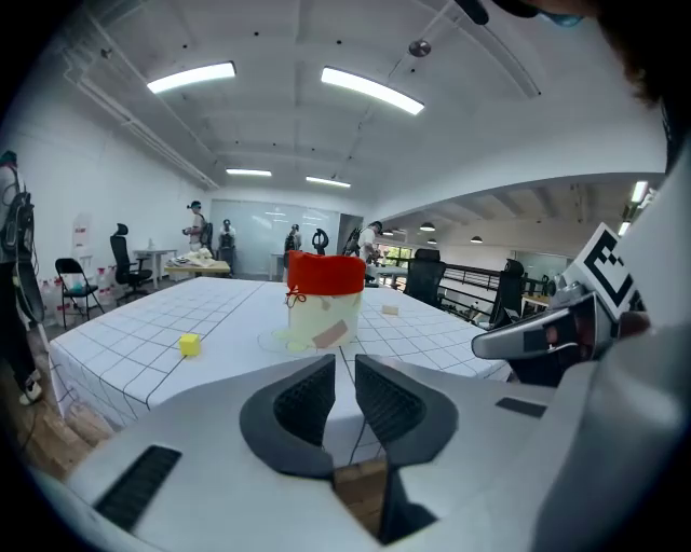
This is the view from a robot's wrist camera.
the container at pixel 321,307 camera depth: 0.31 m.
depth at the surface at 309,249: 5.29 m.
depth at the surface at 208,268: 1.25 m.
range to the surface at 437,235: 6.14 m.
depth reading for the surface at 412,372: 0.07 m.
